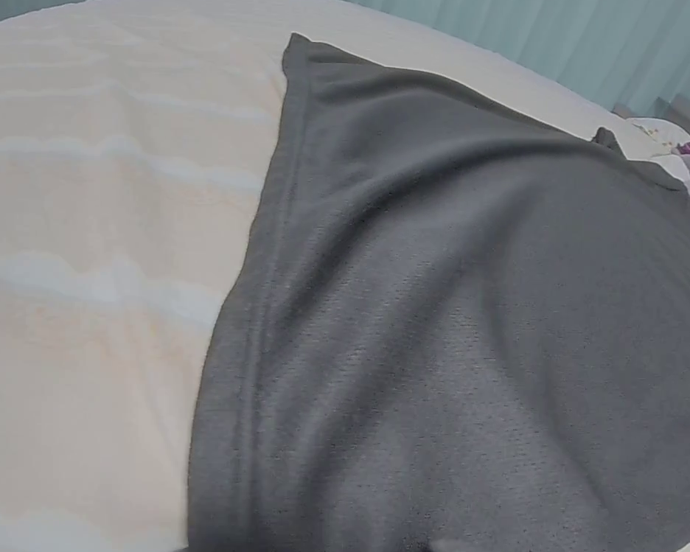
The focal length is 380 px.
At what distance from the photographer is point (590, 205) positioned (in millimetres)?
260

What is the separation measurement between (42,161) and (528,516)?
0.755 ft

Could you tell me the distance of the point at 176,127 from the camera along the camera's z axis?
0.622 feet

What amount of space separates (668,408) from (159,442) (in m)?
0.200

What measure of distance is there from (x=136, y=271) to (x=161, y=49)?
0.924 ft

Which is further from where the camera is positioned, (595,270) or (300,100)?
(300,100)

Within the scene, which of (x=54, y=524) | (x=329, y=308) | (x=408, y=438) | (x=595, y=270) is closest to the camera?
(x=54, y=524)

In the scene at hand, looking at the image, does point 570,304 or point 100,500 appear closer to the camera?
point 100,500

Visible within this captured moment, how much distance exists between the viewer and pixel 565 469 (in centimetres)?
10.1

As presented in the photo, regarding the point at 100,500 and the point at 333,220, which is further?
the point at 333,220

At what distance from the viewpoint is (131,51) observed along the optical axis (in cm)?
28.0

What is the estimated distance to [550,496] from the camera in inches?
3.71

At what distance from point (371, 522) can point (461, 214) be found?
0.145m

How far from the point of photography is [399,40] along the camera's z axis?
0.616 meters

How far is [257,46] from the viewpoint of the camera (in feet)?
1.114

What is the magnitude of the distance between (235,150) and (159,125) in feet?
0.151

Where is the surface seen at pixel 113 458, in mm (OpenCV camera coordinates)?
(-55, 41, 74)

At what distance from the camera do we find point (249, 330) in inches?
4.17

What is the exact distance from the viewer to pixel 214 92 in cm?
23.6

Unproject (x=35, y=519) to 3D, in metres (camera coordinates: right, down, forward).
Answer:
(-0.073, 0.053, 0.060)

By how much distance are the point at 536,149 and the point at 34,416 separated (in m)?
0.363

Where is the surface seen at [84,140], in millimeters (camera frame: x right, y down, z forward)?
(-122, -71, 160)

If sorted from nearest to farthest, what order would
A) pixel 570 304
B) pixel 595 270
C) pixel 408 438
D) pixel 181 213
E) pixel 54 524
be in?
pixel 54 524 < pixel 408 438 < pixel 181 213 < pixel 570 304 < pixel 595 270
